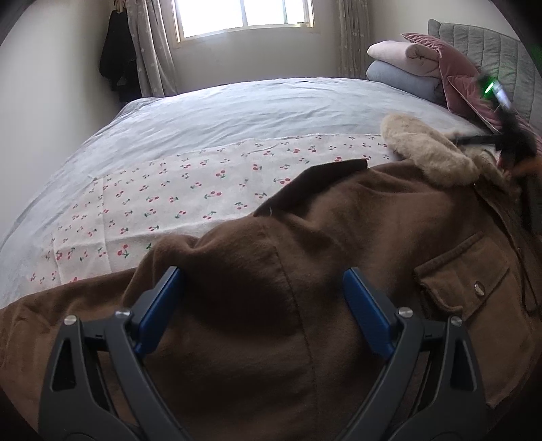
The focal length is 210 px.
Input: depth check: pixel (330, 284) vs the brown coat at (339, 237), which is farther
Output: The brown coat at (339, 237).
Input: which of pixel (369, 212) and the bed at (237, 109) does the camera see from farther away
Output: The bed at (237, 109).
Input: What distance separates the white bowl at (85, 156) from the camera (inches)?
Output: Not found.
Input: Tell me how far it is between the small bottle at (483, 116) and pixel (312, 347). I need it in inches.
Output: Not found.
